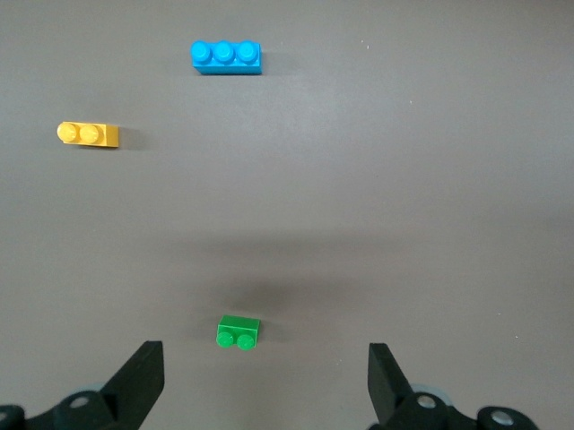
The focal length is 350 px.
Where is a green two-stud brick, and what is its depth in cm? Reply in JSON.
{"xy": [239, 332], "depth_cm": 53.8}
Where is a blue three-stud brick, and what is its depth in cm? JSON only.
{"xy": [226, 57], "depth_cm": 46.7}
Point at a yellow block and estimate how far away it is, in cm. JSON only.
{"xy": [88, 133], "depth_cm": 48.5}
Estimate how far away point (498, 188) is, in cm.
54.7
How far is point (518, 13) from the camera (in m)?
0.507
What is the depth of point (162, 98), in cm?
52.5
